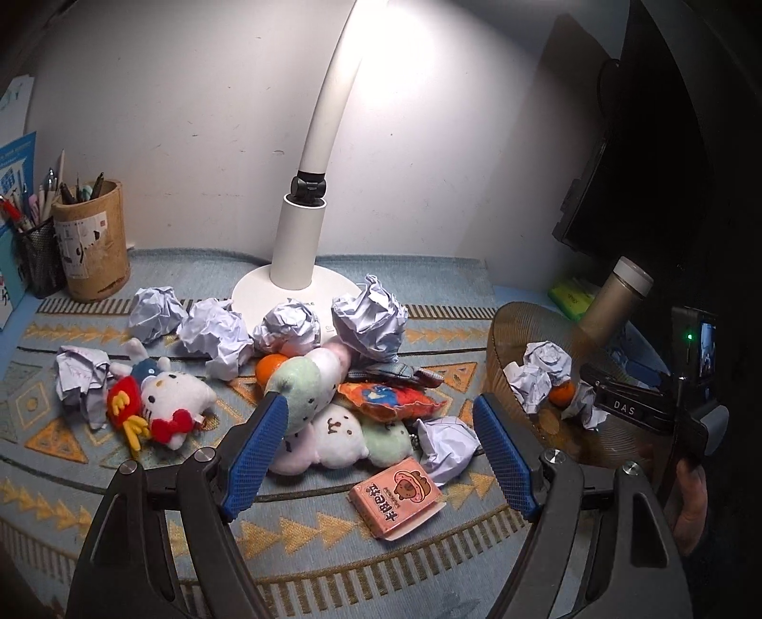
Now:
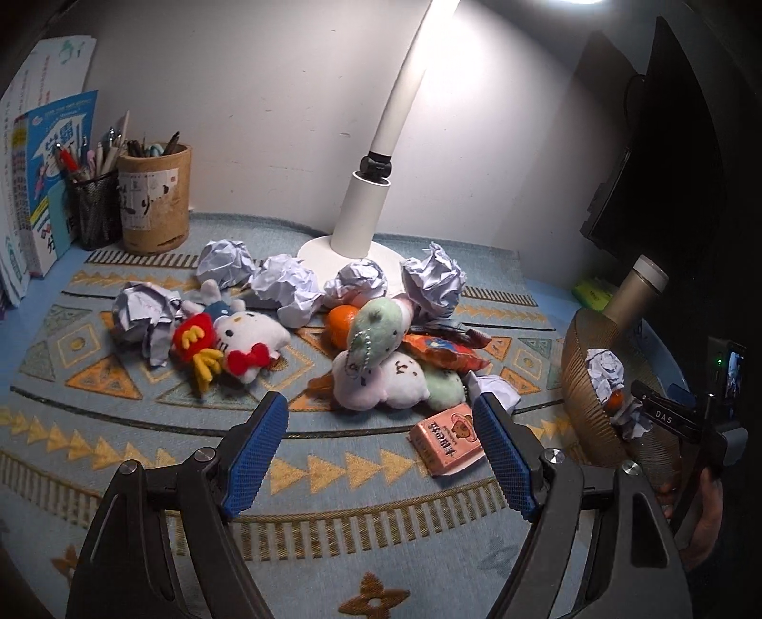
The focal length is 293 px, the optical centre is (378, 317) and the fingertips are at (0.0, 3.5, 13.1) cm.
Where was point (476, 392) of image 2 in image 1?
[425, 443]
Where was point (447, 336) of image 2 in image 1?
[390, 381]
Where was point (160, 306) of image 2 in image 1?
[90, 372]
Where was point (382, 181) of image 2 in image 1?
[317, 202]
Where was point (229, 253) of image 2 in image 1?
[156, 303]
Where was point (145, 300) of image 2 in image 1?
[75, 367]
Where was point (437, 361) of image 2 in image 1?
[375, 416]
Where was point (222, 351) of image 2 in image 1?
[146, 418]
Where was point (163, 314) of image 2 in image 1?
[93, 380]
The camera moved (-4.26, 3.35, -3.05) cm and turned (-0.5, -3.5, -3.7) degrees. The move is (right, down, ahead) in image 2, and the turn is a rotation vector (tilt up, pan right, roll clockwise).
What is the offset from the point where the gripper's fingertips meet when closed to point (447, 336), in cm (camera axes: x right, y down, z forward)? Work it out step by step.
In image 1: (390, 381)
Lens distortion: small
Without the rotation = (390, 381) rotated by (0.5, 3.5, 3.7) degrees = (404, 380)
Parallax in y = 380 − 336 = 44 px
Pixels from centre = 380 − 317 = 63 px
Depth = (focal length × move down − pixels from centre × move ahead) ÷ parallax = (293 × 3.35 − 63 × (-3.05)) ÷ 44 = (981.55 − (-192.15)) ÷ 44 = 1173.7 ÷ 44 = 26.7 cm
Right of the camera = (x − centre x) × depth ÷ focal length = (447 − 378) × 26.7 ÷ 293 = 6.3 cm
Down from the camera = (y − centre y) × depth ÷ focal length = (336 − 317) × 26.7 ÷ 293 = 1.7 cm
Offset = (right, down, depth) − fingertips = (6.3, 1.7, 26.7) − (0.0, 3.5, 13.1) = (6.3, -1.8, 13.6) cm
Between the fingers? no
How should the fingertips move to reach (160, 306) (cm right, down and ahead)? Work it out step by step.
In image 1: (90, 372)
Lens distortion: too large to triangulate
Depth ≈ 17.8 cm
Right of the camera ≈ -16.5 cm
Down from the camera ≈ -0.8 cm
Offset = (right, down, depth) − fingertips = (-16.5, -0.8, 17.8) − (0.0, 3.5, 13.1) = (-16.5, -4.3, 4.7) cm
Between the fingers? no
